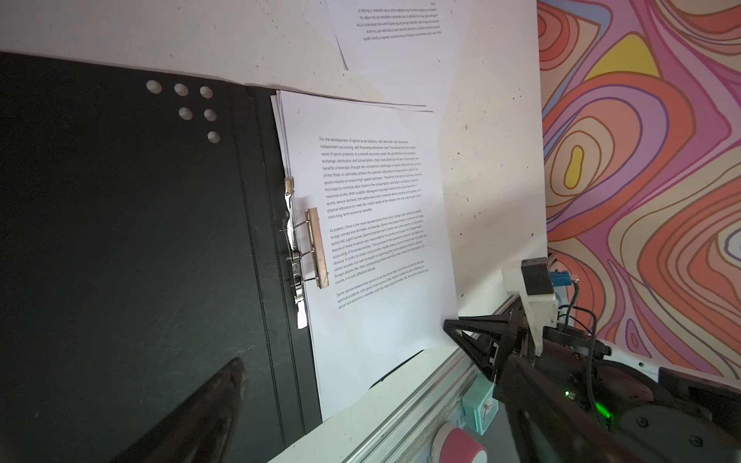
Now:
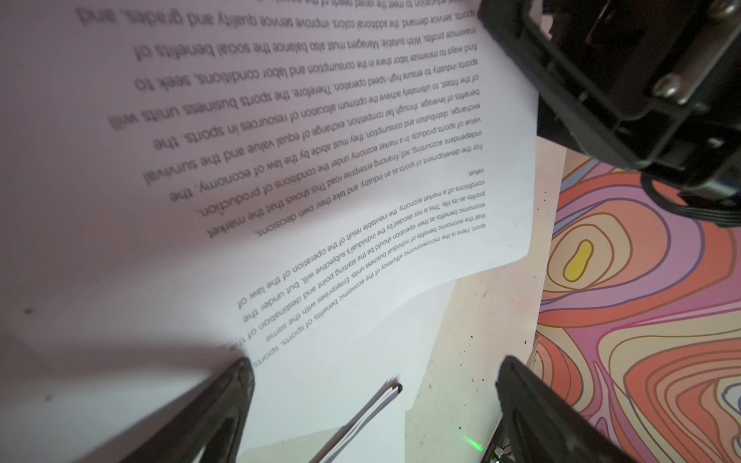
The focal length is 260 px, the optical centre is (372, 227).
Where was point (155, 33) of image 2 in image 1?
out of view
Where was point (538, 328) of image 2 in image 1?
[552, 245]
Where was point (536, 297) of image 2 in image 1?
[536, 193]
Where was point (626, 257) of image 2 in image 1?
[611, 148]
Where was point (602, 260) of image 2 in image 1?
[593, 158]
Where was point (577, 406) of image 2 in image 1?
[604, 317]
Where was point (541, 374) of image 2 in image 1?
[565, 293]
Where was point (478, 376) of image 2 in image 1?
[473, 200]
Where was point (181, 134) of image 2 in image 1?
out of view
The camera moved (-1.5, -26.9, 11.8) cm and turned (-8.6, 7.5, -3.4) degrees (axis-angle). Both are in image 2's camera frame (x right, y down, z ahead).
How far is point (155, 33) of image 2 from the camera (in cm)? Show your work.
Same point in image 1: out of view, so can't triangulate
Depth by eye ≈ 6.3 cm
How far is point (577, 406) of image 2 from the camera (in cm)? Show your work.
Same point in image 1: (604, 317)
Lens distortion: small, but non-square pixels can throw off triangulation
Depth by eye ≈ 62.1 cm
